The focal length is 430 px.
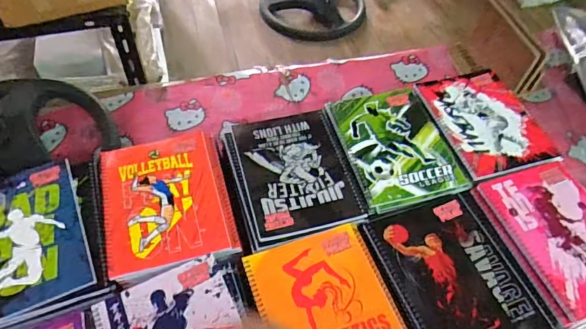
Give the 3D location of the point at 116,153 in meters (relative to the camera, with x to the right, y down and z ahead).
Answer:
(-0.251, -0.015, 0.609)

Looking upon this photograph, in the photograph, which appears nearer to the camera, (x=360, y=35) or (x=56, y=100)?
(x=56, y=100)

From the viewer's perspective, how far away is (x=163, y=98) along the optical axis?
2.936 ft

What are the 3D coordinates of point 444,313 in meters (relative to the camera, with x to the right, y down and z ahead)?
(0.175, 0.173, 0.494)

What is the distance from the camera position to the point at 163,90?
0.90 metres

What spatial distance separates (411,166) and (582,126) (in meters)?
0.49

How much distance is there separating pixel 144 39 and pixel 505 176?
858mm

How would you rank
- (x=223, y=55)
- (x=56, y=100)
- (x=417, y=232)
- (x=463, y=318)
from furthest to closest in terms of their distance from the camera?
(x=223, y=55)
(x=56, y=100)
(x=417, y=232)
(x=463, y=318)

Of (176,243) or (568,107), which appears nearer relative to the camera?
(176,243)

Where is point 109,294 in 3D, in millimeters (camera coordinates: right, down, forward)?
(-215, 153, 501)

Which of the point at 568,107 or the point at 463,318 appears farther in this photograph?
the point at 568,107

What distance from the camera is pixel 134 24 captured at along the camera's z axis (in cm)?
106.9

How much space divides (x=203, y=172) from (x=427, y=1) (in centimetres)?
134.3

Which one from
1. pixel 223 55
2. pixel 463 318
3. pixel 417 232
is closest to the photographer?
pixel 463 318

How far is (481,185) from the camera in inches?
23.59

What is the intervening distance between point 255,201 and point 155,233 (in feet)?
0.44

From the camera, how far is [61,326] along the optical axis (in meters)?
0.48

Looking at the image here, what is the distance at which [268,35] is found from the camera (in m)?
1.49

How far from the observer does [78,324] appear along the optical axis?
48.0 centimetres

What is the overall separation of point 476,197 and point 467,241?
0.08 metres

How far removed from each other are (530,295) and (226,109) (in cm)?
62.4

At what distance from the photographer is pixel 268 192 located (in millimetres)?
583

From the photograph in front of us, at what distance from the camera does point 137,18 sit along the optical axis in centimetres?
108.5
